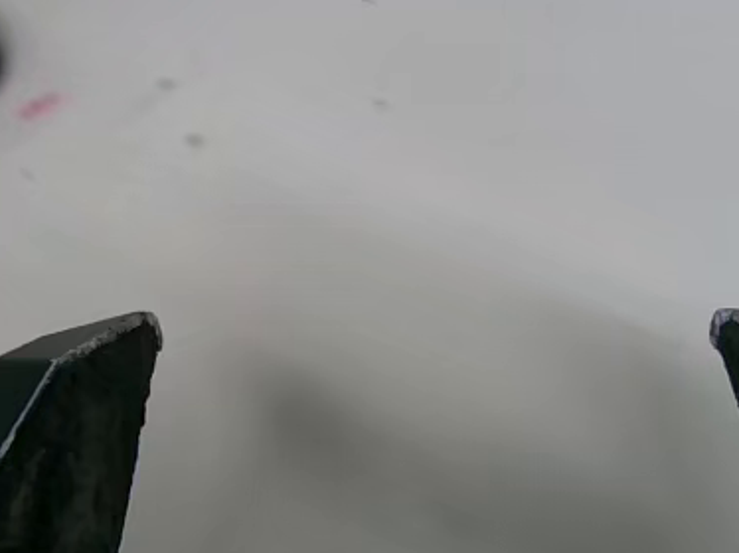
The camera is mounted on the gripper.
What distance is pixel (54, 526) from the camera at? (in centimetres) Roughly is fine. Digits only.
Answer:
7
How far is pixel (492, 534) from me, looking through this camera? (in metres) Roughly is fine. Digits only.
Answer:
0.11
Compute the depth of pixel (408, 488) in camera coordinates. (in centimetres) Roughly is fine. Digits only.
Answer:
12
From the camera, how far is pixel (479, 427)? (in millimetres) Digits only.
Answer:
129
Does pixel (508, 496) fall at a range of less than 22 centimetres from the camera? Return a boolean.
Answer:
true
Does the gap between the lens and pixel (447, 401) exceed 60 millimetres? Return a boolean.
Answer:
true
